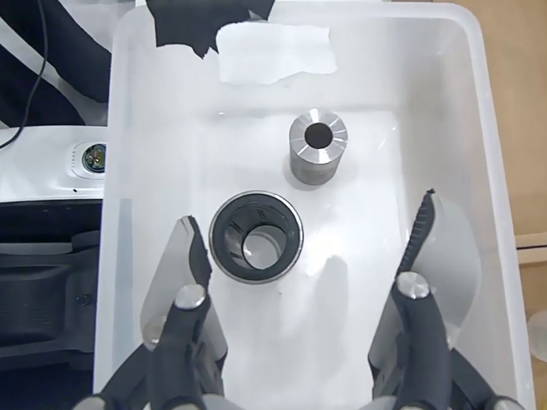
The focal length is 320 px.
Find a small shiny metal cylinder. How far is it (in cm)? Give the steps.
Position in the image: (316, 133)
Opposite edges: (289, 146), (346, 146)
Apparent size = 346 - 289 = 57 px
True size ≈ 3.6 cm
Distance = focal length · true size / apparent size = 320 · 3.6 / 57 = 20.2 cm
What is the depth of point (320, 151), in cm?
20.1
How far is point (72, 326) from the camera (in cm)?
51.1
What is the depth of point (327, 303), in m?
0.234
